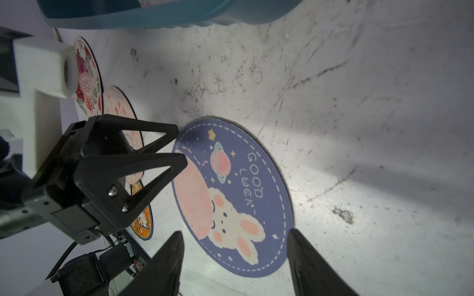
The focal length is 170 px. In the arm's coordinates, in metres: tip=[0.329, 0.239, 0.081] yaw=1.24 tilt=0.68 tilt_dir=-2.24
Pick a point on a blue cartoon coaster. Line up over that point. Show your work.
Blue cartoon coaster: at (231, 194)
Spot straight below the gripper: (280, 192)
Error right in the image: about -0.055 m
Error up in the image: about -0.022 m
Image right, in the arm's axes = (cos(yaw), sin(yaw)) = (cos(1.24), sin(1.24)) = (0.325, 0.946)
Image up, in the arm's axes = (-sin(yaw), cos(yaw)) = (-0.946, 0.325)
Move = error right * image right + error up * image up = -0.055 * (0.325, 0.946) + (-0.022) * (-0.946, 0.325) = (0.003, -0.059) m
New position = tip + move = (0.329, 0.239) + (0.003, -0.059) = (0.332, 0.180) m
Length of the move = sqrt(0.003^2 + (-0.059)^2) = 0.059 m
Lined up to begin with (within 0.02 m)? 0.059 >= 0.02, so no
